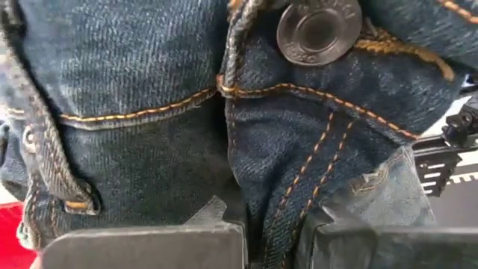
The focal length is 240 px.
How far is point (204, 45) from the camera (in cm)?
7.4
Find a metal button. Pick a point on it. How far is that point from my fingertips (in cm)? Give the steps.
Where the fingertips would meet: at (263, 179), depth ≈ 11.0 cm
Metal button: at (319, 27), depth ≈ 6.5 cm
Ahead = object depth − fingertip depth = 6.5 − 11.0 = -4.5 cm
Right of the fingertips ≈ 1.1 cm
Down from the fingertips ≈ -4.9 cm
Straight-line distance = √(ahead² + right² + down²) = √((-4.5)² + 1.1² + (-4.9)²) = 6.7 cm
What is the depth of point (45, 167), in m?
0.086
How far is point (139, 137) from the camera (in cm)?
8.1
